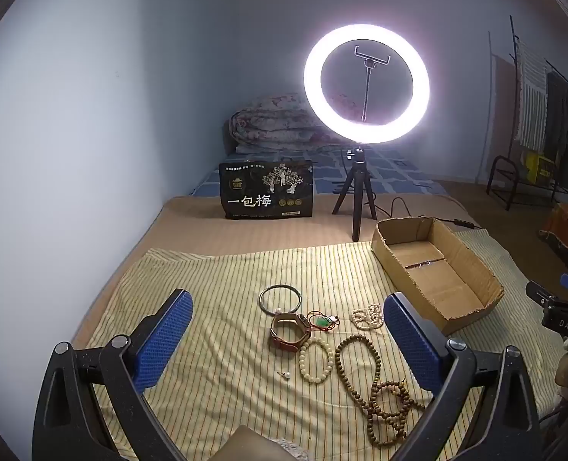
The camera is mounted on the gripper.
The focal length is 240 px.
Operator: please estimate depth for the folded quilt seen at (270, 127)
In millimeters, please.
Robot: 1163 millimeters
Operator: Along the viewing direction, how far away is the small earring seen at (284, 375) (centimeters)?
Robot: 26.7 centimeters
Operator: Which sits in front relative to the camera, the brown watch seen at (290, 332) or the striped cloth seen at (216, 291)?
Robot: the brown watch
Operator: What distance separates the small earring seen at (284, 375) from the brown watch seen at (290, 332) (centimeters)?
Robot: 7.2 centimeters
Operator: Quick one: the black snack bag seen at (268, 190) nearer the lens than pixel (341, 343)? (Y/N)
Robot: N
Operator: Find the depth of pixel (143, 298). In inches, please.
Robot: 14.6 inches
